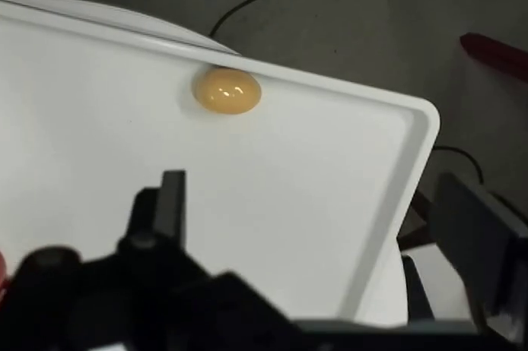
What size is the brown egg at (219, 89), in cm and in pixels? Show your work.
Physical span ≈ 6.5 cm
Edges: (195, 86), (260, 96)
Span in the image = √((260 - 195)² + (96 - 86)²) = 66 px
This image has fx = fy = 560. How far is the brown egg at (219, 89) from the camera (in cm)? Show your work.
Distance = focal length · physical span / span in the image = 560 · 6.5 / 66 = 55.2 cm
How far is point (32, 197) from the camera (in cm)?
58.7
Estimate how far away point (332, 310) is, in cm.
68.5
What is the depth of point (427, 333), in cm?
9.8
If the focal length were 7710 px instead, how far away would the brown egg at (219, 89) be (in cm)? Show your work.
Distance = focal length · physical span / span in the image = 7710 · 6.5 / 66 = 759.3 cm
